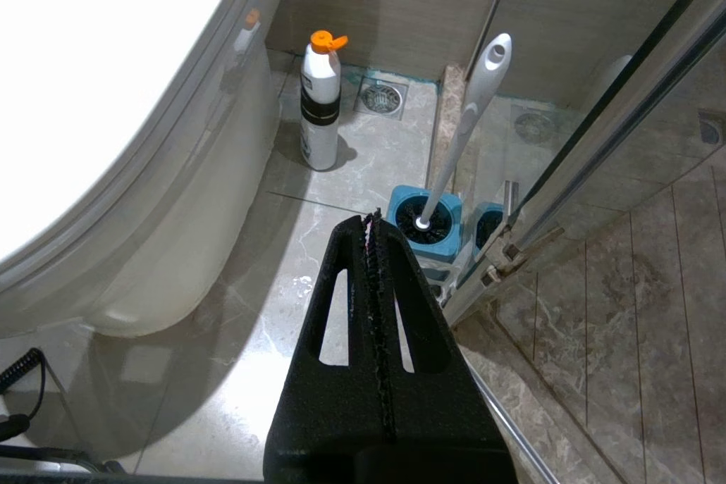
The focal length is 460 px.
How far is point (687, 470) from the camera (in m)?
0.601
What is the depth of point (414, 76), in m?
0.930
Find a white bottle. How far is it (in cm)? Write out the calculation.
Position in the image: (320, 75)
Opposite edges: (301, 98), (339, 102)
Apparent size = √((339 - 301)² + (102 - 98)²) = 38 px
Physical size ≈ 5.7 cm
Distance from the camera = focal length · physical size / apparent size = 460 · 5.7 / 38 = 69.0 cm
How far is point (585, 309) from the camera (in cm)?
69.3
